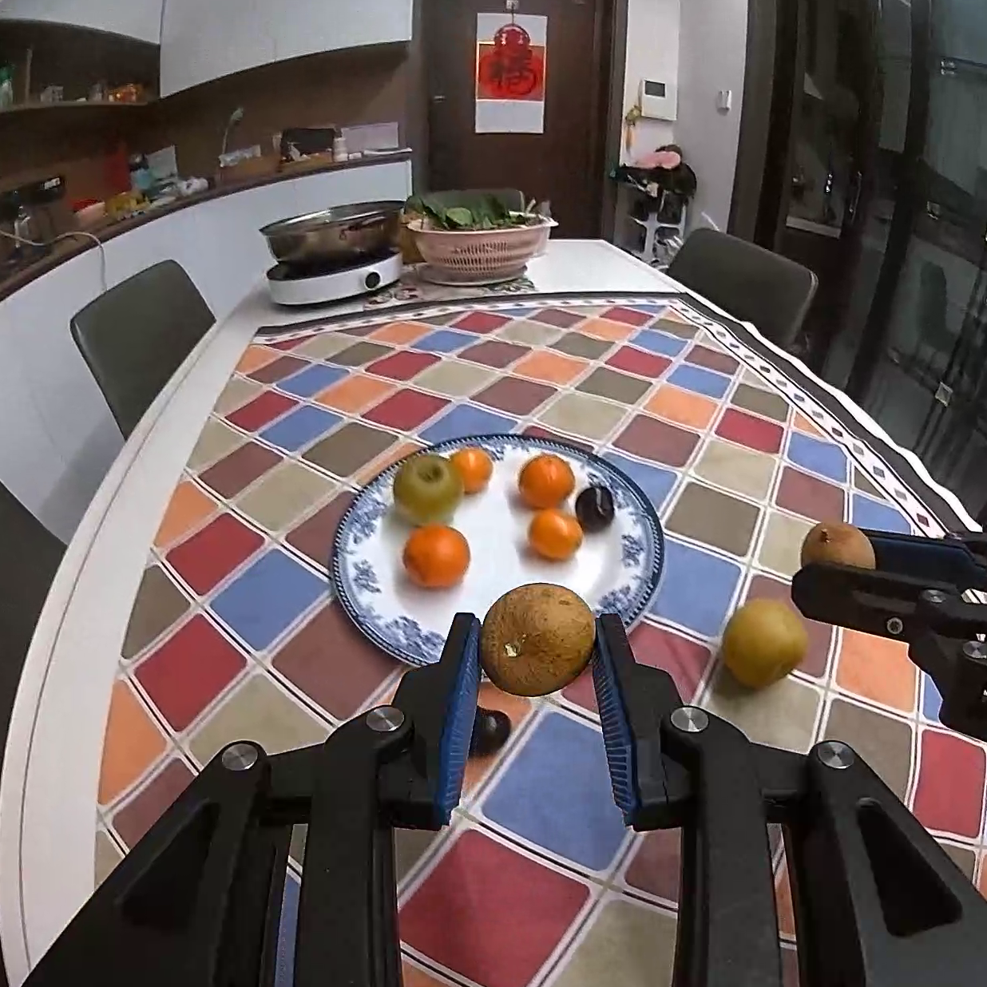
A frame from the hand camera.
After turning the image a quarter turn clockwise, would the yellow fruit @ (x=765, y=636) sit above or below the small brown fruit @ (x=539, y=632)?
Below.
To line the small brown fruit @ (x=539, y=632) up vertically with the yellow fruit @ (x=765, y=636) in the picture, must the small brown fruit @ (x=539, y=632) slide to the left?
No.
